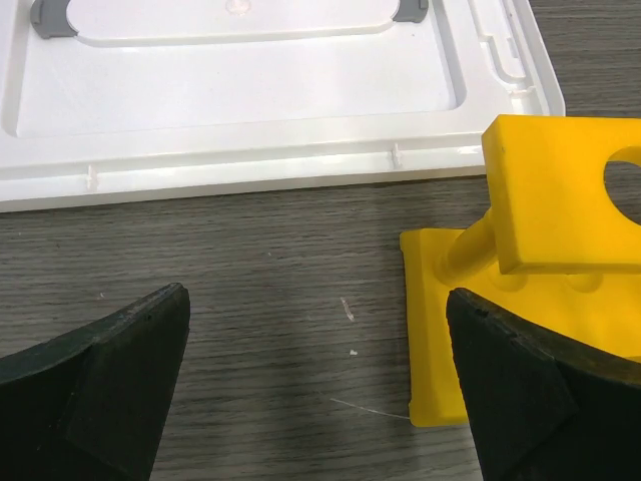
Is it more than 34 centimetres from the camera to the white lid near (221, 90)? True or false? -> False
I want to know how far the surface at (84, 431) is from the camera. -> ~8.4 centimetres
Distance from the white lid near (221, 90) to the surface at (624, 43)? -> ~21.9 centimetres
Judge whether the surface at (241, 305) lies more than 40 centimetres away from the camera. True or false? -> False
Please give distance of the surface at (64, 357) from the surface at (238, 329). -> ~9.1 centimetres
